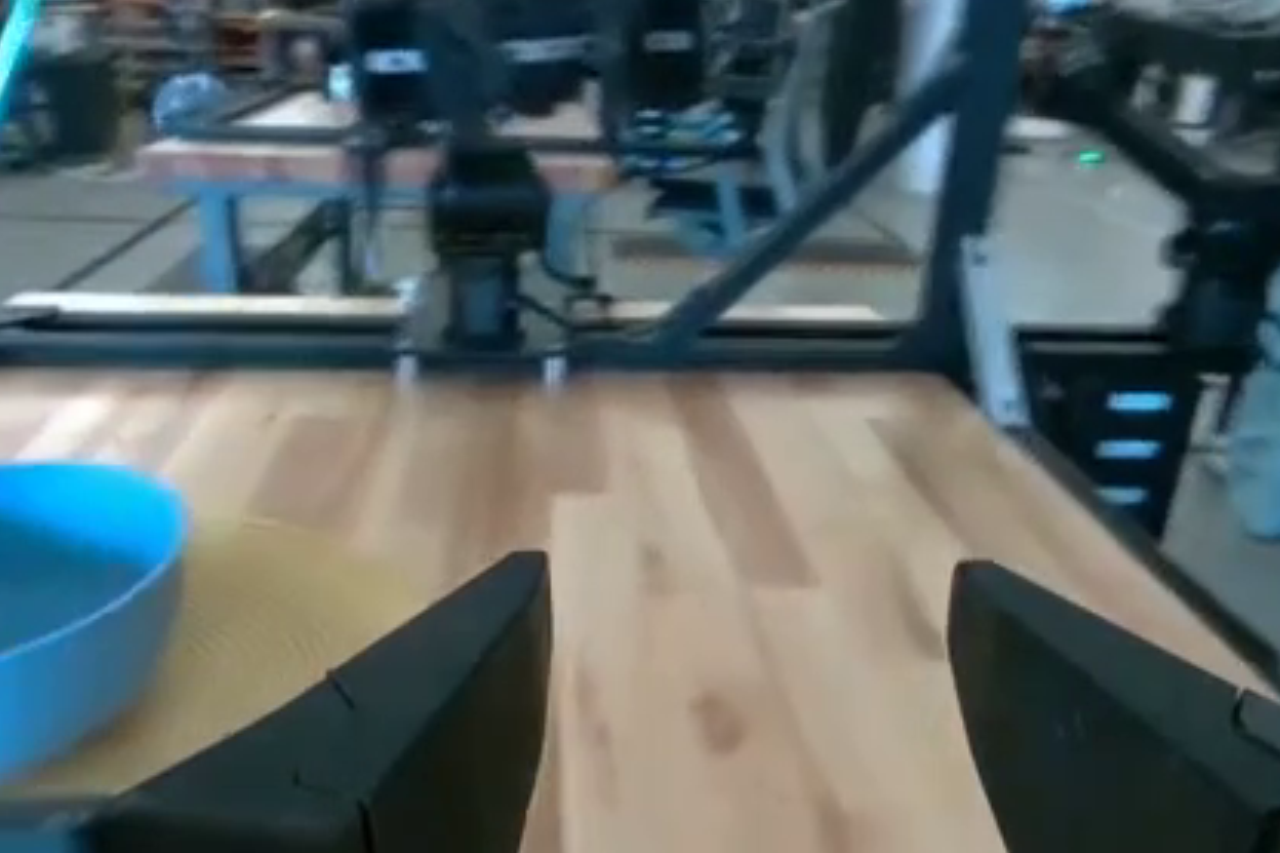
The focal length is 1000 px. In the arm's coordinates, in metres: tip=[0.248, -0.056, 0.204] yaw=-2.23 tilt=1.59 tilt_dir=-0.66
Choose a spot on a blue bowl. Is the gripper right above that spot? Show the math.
Blue bowl: at (1, 565)
Spot straight below the gripper: below the picture
Offset right in the picture ≈ -0.294 m
Offset up in the picture ≈ 0.287 m
Picture right, in the arm's axes = (cos(yaw), sin(yaw)) = (cos(-2.23), sin(-2.23)) = (-0.612, -0.790)
Picture up, in the arm's axes = (-sin(yaw), cos(yaw)) = (0.790, -0.612)
Move = offset right × picture right + offset up × picture up = -0.294 × (-0.612, -0.790) + 0.287 × (0.790, -0.612) = (0.407, 0.057) m
Target = tip + move = (0.248, -0.056) + (0.407, 0.057) = (0.655, 0.001) m
Length of the move = √(0.407² + 0.057²) = 0.411 m
Lined up (within 0.02 m)? 0.411 ≥ 0.02, so no
